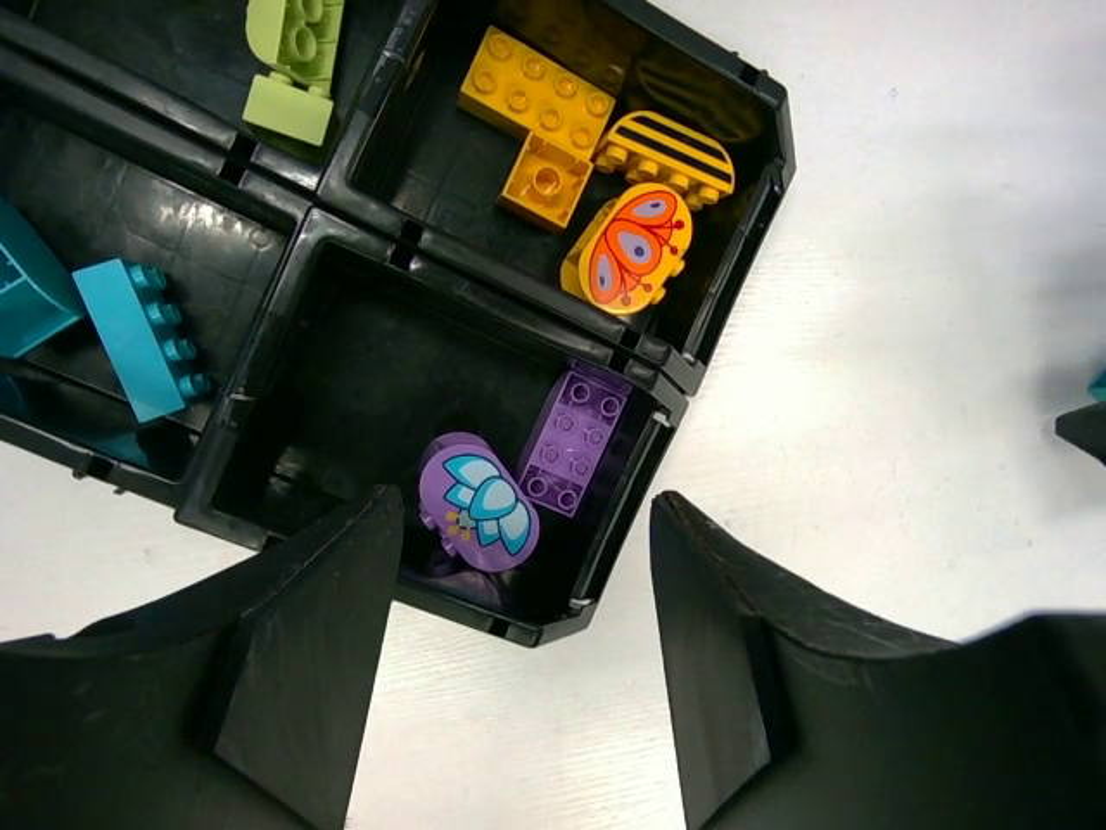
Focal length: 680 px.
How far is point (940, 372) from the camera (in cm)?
37.3
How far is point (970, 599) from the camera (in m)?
0.39
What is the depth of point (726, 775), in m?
0.09
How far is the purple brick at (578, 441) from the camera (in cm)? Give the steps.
Physical size ≈ 3.5 cm
Edge pixels: (536, 422), (603, 453)
Size in pixels = √((603 - 536)² + (453 - 422)²) = 74 px
Distance = focal length · physical size / size in pixels = 680 · 3.5 / 74 = 32.2 cm
